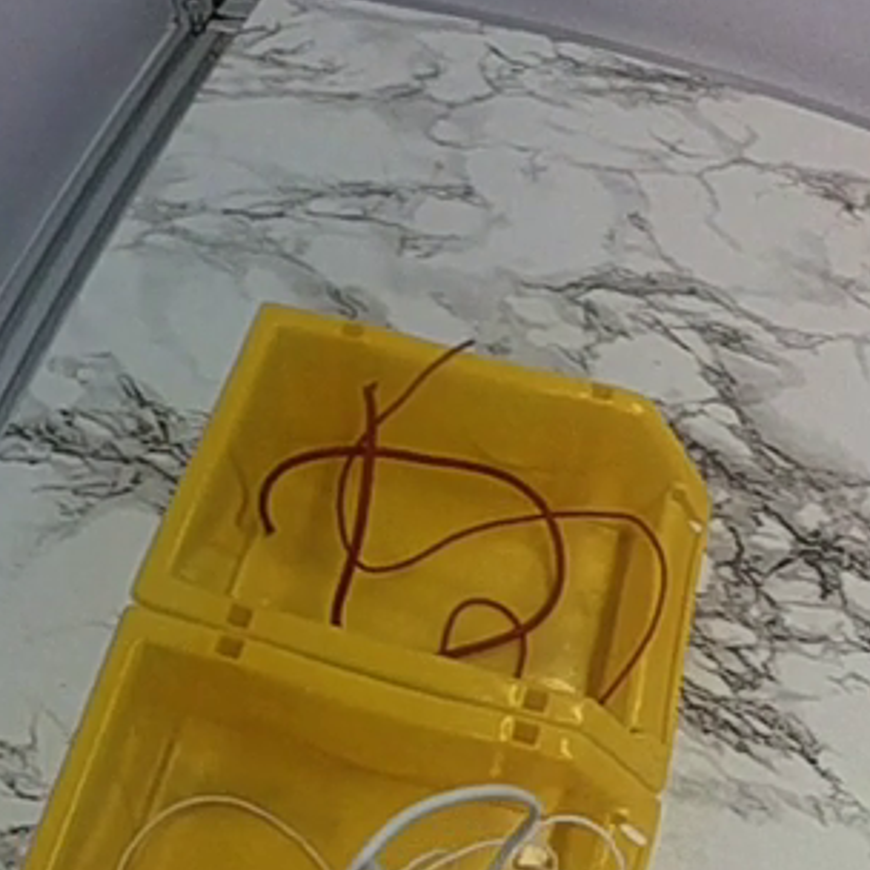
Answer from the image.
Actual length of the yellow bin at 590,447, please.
0.180 m

